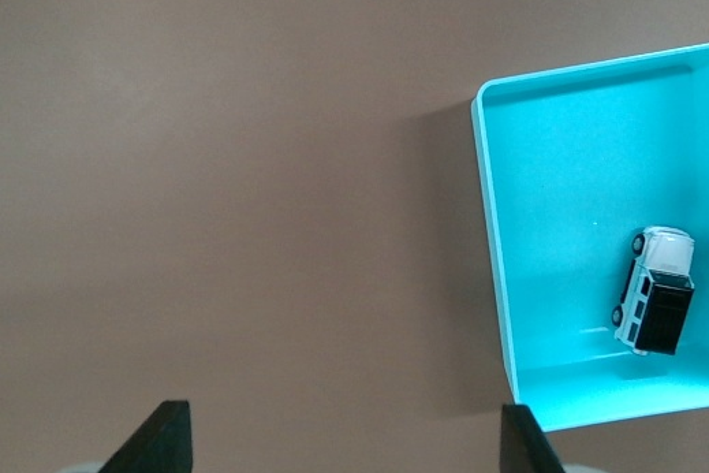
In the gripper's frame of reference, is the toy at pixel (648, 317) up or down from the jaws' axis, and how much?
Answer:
down: 7.3 cm
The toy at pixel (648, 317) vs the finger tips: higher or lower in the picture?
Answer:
higher
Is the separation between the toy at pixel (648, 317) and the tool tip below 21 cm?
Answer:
no
